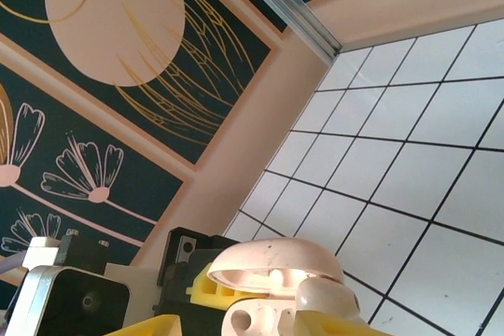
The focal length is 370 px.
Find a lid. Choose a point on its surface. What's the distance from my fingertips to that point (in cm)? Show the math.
Where the fingertips would meet: pixel (236, 331), depth ≈ 9.3 cm
Lid: pixel (267, 266), depth ≈ 11.9 cm
Forward = object depth − fingertip depth = 11.9 − 9.3 = 2.6 cm
Right of the fingertips ≈ 1.1 cm
Down from the fingertips ≈ -1.1 cm
Total distance = √(forward² + right² + down²) = √(2.6² + 1.1² + (-1.1)²) = 3.0 cm
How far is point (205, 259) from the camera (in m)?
0.166
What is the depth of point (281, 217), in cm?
64.6
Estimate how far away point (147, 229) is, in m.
0.792
